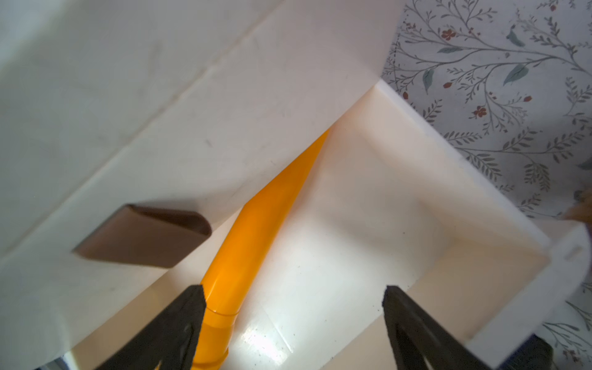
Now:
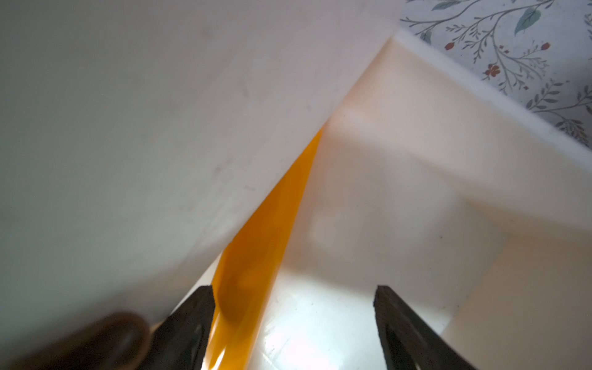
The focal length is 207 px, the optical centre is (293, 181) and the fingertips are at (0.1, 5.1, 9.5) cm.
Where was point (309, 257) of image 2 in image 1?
[303, 229]
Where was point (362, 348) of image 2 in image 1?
[332, 306]
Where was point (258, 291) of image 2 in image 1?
[260, 244]
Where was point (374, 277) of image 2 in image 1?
[348, 254]
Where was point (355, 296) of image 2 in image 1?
[332, 266]
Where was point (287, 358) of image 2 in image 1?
[275, 306]
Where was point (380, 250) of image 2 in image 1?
[356, 235]
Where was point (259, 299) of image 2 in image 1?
[260, 252]
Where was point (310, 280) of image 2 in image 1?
[300, 247]
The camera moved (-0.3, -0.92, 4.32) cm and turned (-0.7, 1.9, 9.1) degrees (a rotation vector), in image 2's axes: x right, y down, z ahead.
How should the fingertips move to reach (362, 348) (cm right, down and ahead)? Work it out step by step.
Match in image 1: (332, 306)
Lens distortion: small
With the camera's turn undone = (332, 306) rotated by (0.7, -1.9, -9.1) degrees = (343, 295)
Disparity in y = 295 - 348 = -53 px
Pixels from centre = 295 - 181 = 114 px
Depth = (focal length * move down - pixels from centre * move ahead) / disparity = (207 * (-0.92) - 114 * 4.32) / (-53) = (-190.44 - 492.48) / (-53) = -682.92 / (-53) = 12.9 cm
Right of the camera: about 4.3 cm
Down from the camera: about 9.7 cm
From the fingertips = (right, down, depth) - fingertips = (4.3, 9.7, 12.9) - (0.1, 5.1, 9.5) = (4.2, 4.6, 3.4) cm
Would closing now pinch that exact spot? no
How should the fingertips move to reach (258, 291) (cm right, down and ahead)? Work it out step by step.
Match in image 1: (260, 244)
Lens distortion: small
With the camera's turn undone = (260, 244) rotated by (0.7, -1.9, -9.1) degrees = (263, 247)
Disparity in y = 247 - 291 = -44 px
Pixels from centre = 247 - 181 = 66 px
Depth = (focal length * move down - pixels from centre * move ahead) / disparity = (207 * (-0.92) - 66 * 4.32) / (-44) = (-190.44 - 285.12) / (-44) = -475.56 / (-44) = 10.8 cm
Right of the camera: about -1.8 cm
Down from the camera: about 5.4 cm
From the fingertips = (right, down, depth) - fingertips = (-1.8, 5.4, 10.8) - (0.1, 5.1, 9.5) = (-1.9, 0.3, 1.3) cm
Would closing now pinch that exact spot? maybe
